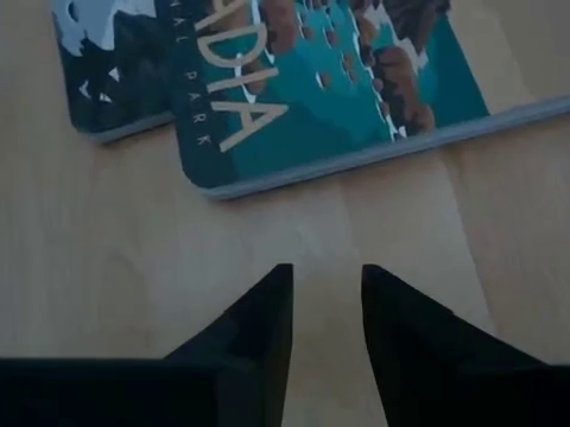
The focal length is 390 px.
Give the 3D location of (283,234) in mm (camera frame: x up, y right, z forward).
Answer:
(-8, -1, 156)

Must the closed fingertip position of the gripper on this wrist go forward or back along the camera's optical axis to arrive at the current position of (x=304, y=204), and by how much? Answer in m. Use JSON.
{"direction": "forward", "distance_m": 0.049}

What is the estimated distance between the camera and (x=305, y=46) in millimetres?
148

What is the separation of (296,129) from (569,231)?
11.2 cm

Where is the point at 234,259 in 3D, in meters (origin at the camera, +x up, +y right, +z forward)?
(-0.018, -0.020, 0.156)

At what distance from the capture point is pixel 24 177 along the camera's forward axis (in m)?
0.17

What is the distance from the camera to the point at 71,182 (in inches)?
6.61

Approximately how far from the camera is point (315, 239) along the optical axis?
154mm

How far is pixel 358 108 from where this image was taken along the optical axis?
0.461 feet

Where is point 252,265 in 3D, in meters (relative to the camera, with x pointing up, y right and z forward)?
(-0.021, -0.013, 0.155)

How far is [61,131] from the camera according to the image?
17.3cm

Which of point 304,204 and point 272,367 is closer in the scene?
point 272,367

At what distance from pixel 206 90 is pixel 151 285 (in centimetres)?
8.0

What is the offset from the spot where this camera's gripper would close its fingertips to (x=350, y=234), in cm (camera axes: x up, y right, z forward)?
(1.1, 1.5, 4.5)

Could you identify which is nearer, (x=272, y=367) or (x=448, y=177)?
(x=272, y=367)

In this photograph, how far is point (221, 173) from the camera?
13.9 cm

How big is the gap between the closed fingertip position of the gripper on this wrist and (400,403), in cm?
4.0

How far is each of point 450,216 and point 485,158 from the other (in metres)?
0.03

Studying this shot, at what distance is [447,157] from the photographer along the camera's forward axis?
0.16m

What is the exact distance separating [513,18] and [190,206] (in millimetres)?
148

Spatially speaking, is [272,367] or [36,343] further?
[36,343]

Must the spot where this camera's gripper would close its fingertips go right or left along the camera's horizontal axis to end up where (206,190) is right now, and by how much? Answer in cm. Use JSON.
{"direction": "left", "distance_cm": 3.9}

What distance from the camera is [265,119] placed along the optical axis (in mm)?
142

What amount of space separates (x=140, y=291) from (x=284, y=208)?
67 mm

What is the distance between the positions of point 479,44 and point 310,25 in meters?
0.06
